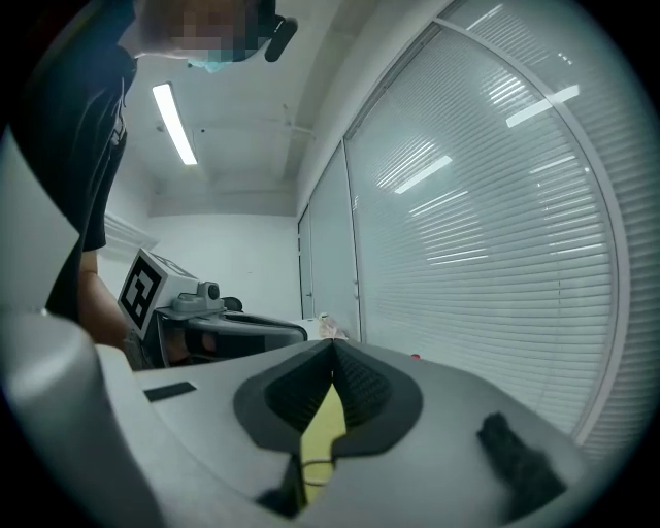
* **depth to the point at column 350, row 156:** 108.7 cm
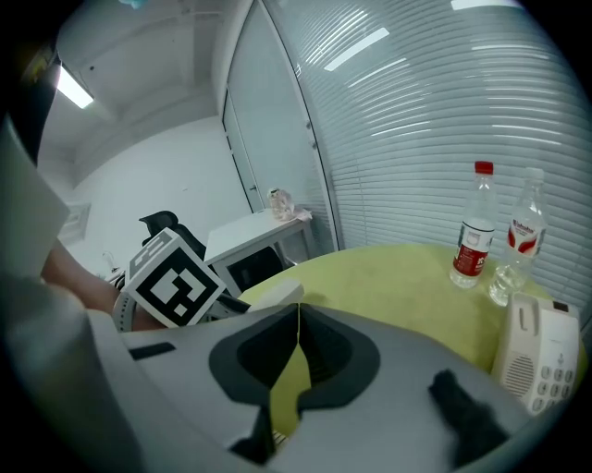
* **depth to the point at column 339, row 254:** 40.6 cm
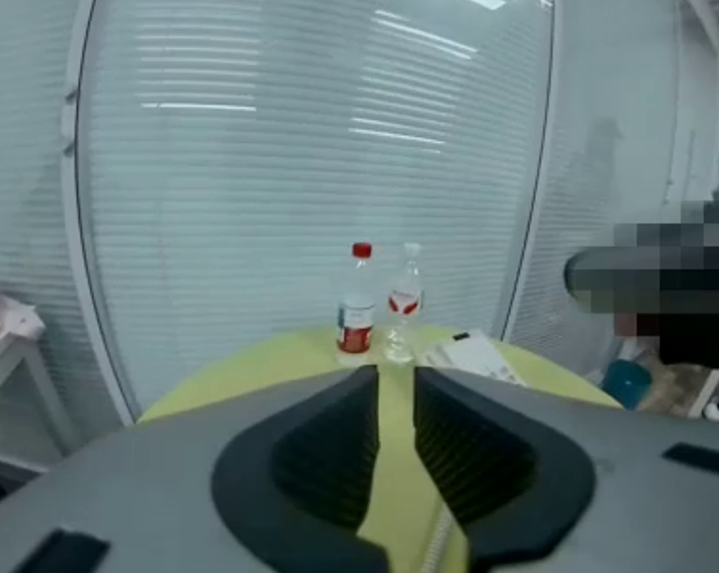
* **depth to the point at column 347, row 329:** 51.3 cm
